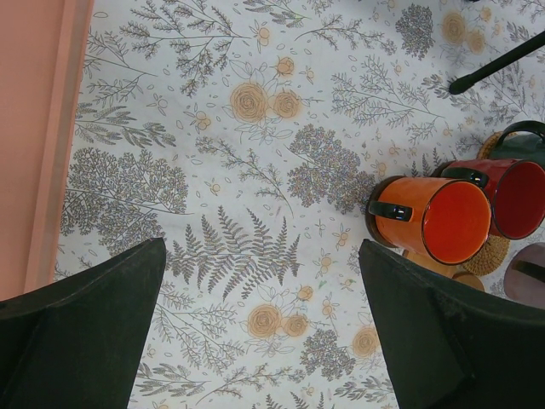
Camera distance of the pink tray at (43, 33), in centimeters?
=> roughly 26.2 cm
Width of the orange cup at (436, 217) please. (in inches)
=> roughly 3.1 in
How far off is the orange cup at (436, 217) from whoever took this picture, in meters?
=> roughly 0.401 m
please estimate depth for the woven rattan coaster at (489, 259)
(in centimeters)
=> roughly 47.4 cm
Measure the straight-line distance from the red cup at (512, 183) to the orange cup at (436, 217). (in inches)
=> roughly 3.9 in
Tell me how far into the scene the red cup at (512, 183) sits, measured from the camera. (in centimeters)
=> roughly 39.6 cm
